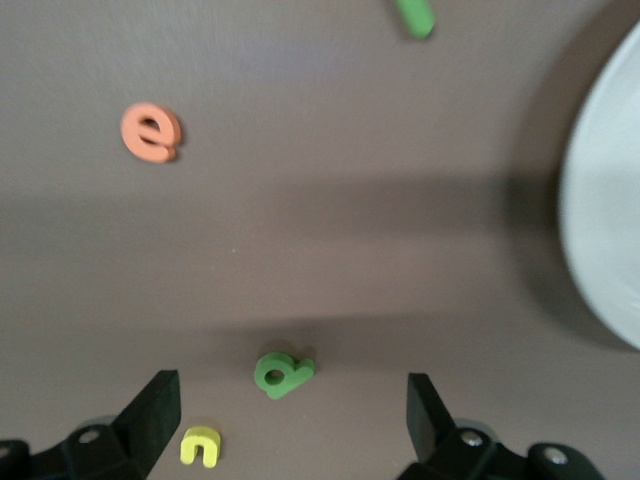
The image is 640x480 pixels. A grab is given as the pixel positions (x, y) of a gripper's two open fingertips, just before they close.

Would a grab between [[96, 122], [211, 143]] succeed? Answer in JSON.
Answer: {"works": true}

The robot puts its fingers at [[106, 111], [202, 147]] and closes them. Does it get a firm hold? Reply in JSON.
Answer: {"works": true}

